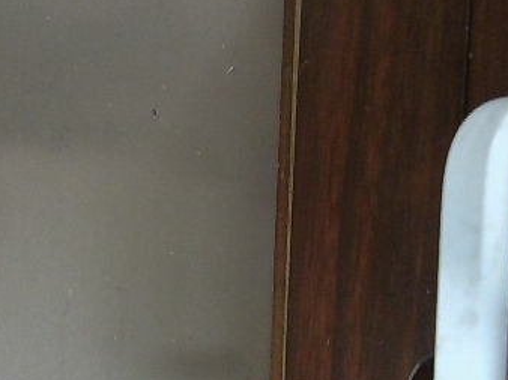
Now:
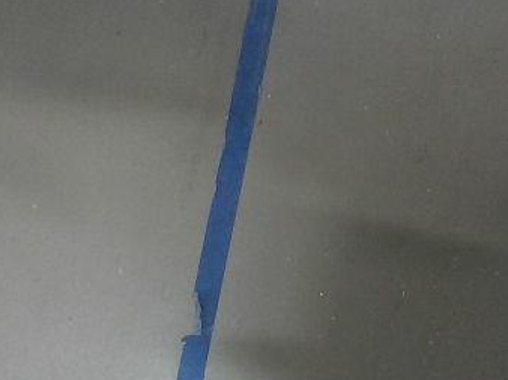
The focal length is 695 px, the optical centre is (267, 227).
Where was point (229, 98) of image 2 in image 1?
out of view
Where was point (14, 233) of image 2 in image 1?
out of view
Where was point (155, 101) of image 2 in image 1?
out of view
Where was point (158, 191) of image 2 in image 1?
out of view
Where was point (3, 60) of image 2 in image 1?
out of view
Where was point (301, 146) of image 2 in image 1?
out of view
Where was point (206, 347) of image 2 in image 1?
out of view
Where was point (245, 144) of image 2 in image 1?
out of view
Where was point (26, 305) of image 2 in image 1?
out of view
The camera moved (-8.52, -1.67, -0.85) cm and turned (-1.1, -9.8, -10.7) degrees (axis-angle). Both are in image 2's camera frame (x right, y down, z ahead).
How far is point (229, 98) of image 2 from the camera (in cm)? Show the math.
In image 1: out of view, so can't triangulate
Estimated depth ≈ 24.9 cm
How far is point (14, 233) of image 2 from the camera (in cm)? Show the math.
In image 1: out of view, so can't triangulate
Estimated depth ≈ 23.8 cm
